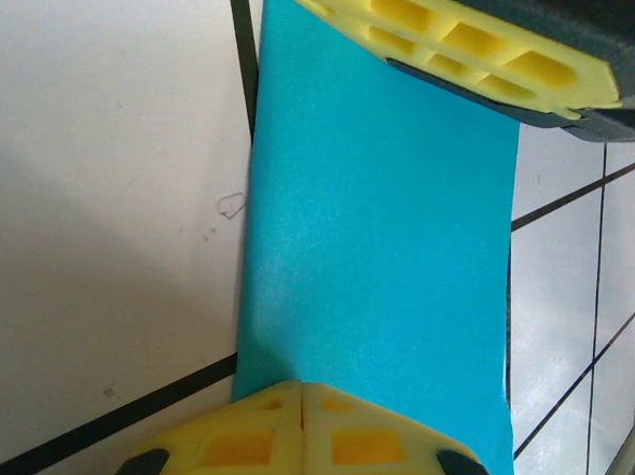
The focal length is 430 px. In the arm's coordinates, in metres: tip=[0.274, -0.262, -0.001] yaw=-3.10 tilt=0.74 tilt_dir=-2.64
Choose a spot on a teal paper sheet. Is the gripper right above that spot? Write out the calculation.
Teal paper sheet: at (382, 189)
Going straight down, the gripper lands at: (292, 404)
Offset right in the image ≈ 0.028 m
Offset up in the image ≈ 0.047 m
Image right, in the arm's axes = (cos(yaw), sin(yaw)) = (cos(-3.10), sin(-3.10)) = (-0.999, -0.042)
Image up, in the arm's axes = (-sin(yaw), cos(yaw)) = (0.042, -0.999)
Move = offset right × image right + offset up × image up = 0.028 × (-0.999, -0.042) + 0.047 × (0.042, -0.999) = (-0.026, -0.048) m
New position = tip + move = (0.274, -0.262) + (-0.026, -0.048) = (0.248, -0.310) m
Length of the move = √((-0.026)² + (-0.048)²) = 0.055 m
Lined up (within 0.02 m)? 0.055 ≥ 0.02, so no
